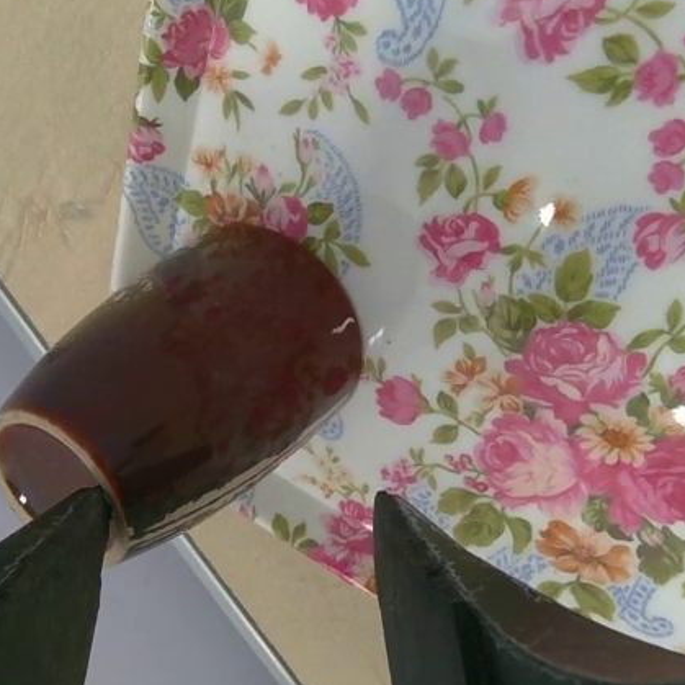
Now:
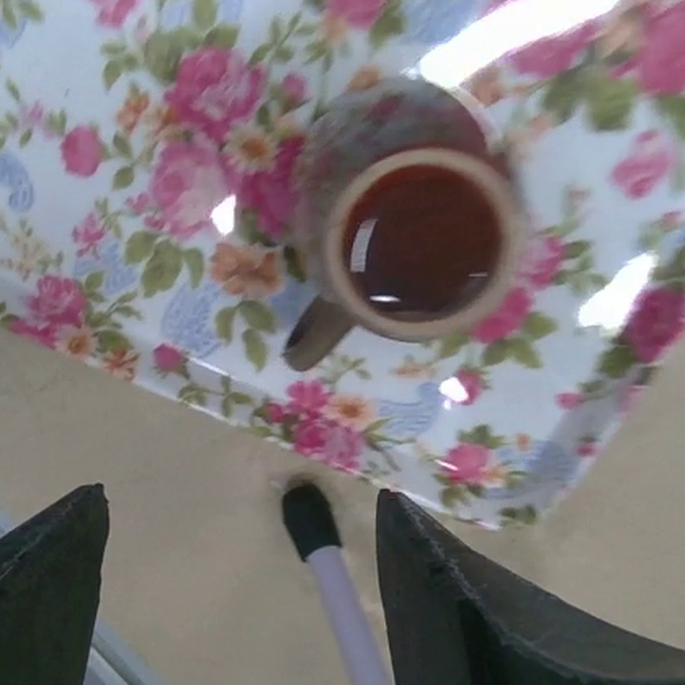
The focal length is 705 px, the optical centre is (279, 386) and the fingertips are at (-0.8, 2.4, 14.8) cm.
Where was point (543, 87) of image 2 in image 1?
out of view
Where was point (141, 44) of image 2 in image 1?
[484, 306]
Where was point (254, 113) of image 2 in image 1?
[625, 401]
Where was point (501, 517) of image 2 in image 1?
out of view
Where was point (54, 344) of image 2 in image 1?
[352, 579]
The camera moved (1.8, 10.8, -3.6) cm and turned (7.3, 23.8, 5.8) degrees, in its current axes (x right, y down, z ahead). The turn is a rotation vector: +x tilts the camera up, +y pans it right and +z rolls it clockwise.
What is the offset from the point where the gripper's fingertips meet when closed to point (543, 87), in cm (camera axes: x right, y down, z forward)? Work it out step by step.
Same point in image 1: out of view, so can't triangulate
Estimated depth ≈ 21.1 cm
Right of the camera = (x − centre x) × depth ÷ focal length = (543 − 279) × 21.1 ÷ 705 = 7.9 cm
Down from the camera = (y − centre y) × depth ÷ focal length = (87 − 386) × 21.1 ÷ 705 = -8.9 cm
From the fingertips = (right, down, depth) − fingertips = (7.9, -8.9, 21.1) − (-0.8, 2.4, 14.8) = (8.7, -11.3, 6.3) cm
If I closed now, would that point be between the fingertips? no
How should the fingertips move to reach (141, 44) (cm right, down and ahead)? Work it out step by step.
Same point in image 1: (484, 306)
Lens distortion: small
Corrected for the turn = (484, 306) rotated by (-7.3, -23.8, -5.8) degrees = (181, 393)
Parallax in y = 393 − 44 = 349 px
Pixels from centre = 393 − 386 = 7 px
Depth = (focal length × move down − pixels from centre × move ahead) ÷ parallax = (705 × 10.8 − 7 × (-3.6)) ÷ 349 = (7614 − (-25.2)) ÷ 349 = 7639.2 ÷ 349 = 21.9 cm
Right of the camera = (x − centre x) × depth ÷ focal length = (141 − 279) × 21.9 ÷ 705 = -4.3 cm
Down from the camera = (y − centre y) × depth ÷ focal length = (44 − 386) × 21.9 ÷ 705 = -10.6 cm
From the fingertips = (right, down, depth) − fingertips = (-4.3, -10.6, 21.9) − (-0.8, 2.4, 14.8) = (-3.5, -13.0, 7.1) cm
If I closed now, would that point be between the fingertips? no
